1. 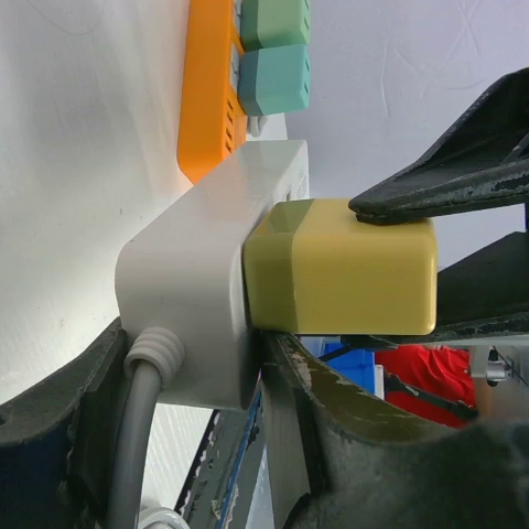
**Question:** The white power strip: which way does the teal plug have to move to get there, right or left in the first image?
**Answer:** Left

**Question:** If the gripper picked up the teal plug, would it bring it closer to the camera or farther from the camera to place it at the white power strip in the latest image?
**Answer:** Closer

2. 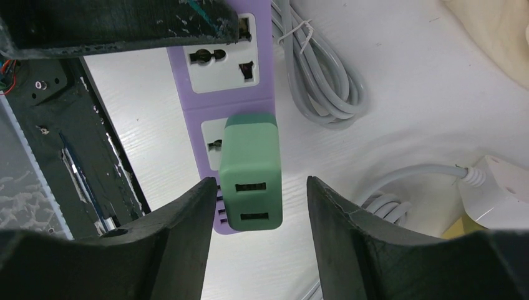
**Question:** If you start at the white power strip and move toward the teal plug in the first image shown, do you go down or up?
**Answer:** Up

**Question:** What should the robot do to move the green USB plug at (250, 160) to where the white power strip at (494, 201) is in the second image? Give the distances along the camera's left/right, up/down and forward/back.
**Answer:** 6.3 inches right; 1.2 inches down; 2.6 inches forward

